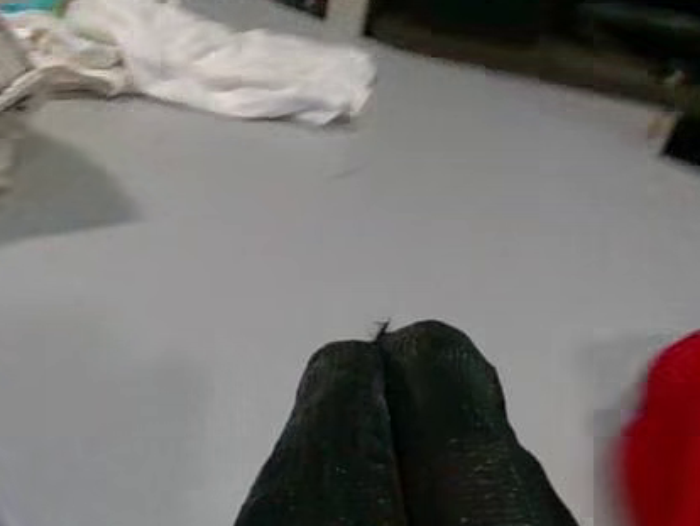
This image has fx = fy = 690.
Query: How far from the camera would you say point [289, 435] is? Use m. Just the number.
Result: 0.074
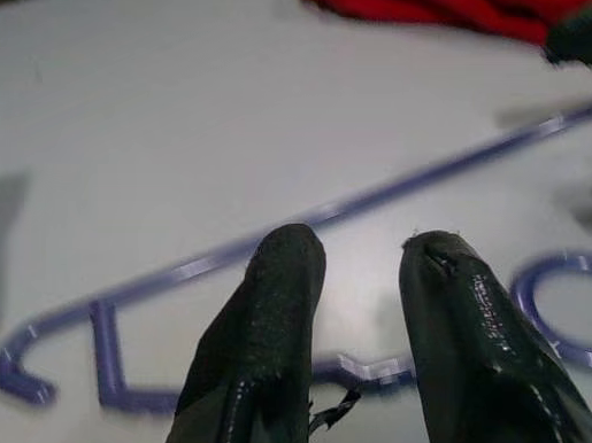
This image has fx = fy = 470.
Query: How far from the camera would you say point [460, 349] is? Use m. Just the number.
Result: 0.065
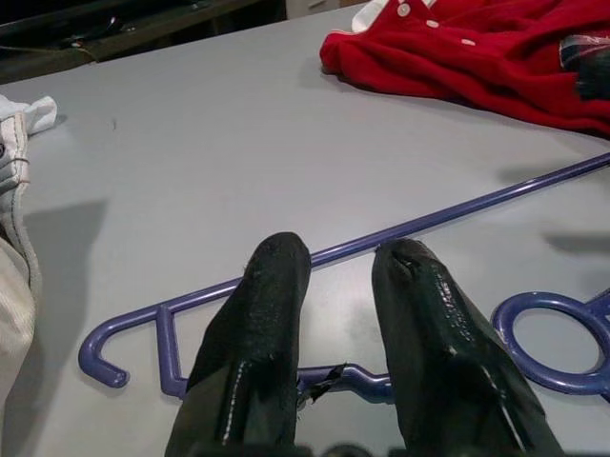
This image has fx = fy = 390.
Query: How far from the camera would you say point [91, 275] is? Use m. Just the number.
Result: 0.214
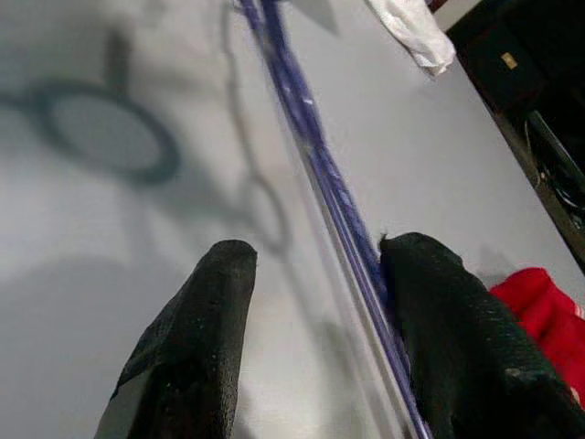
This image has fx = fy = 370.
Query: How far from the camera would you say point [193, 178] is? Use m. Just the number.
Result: 0.158
